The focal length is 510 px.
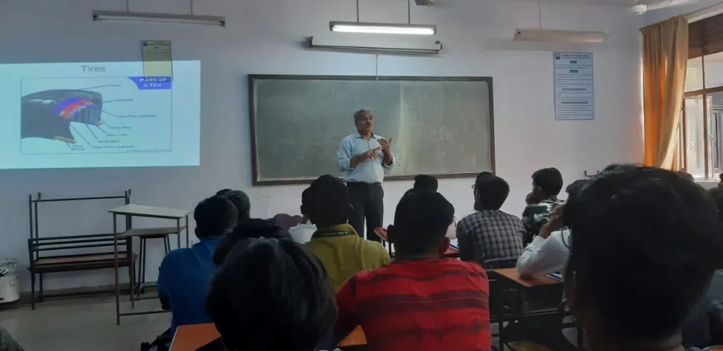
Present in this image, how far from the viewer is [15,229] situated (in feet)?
15.8

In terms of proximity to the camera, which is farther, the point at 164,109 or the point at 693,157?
the point at 693,157

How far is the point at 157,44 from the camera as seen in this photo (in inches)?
195

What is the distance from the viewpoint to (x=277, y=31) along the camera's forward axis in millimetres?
5238

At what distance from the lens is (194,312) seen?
214 cm

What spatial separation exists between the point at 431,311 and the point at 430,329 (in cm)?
5

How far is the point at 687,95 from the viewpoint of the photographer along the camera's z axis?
5.91 m

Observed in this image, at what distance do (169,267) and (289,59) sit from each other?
3.48m

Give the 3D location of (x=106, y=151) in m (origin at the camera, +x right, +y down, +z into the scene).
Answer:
(-2.46, -0.23, 4.91)

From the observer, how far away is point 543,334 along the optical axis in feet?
9.59

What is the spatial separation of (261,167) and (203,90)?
0.96 meters

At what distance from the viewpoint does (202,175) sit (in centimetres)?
511

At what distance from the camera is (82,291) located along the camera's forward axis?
4.86 metres

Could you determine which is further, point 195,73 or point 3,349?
point 195,73

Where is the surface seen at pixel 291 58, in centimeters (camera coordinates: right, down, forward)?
(-72, -121, 525)

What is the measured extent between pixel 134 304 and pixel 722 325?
4.36 meters

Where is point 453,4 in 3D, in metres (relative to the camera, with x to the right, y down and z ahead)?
(1.03, -1.91, 5.68)

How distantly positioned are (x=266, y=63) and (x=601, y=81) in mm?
3991

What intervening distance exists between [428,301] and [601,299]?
798mm

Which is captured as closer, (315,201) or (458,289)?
(458,289)

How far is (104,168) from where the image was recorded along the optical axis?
4930 mm

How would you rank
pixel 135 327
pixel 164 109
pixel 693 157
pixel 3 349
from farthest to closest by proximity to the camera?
pixel 693 157 → pixel 164 109 → pixel 135 327 → pixel 3 349

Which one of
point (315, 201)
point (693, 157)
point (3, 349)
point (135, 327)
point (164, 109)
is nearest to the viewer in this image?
point (3, 349)
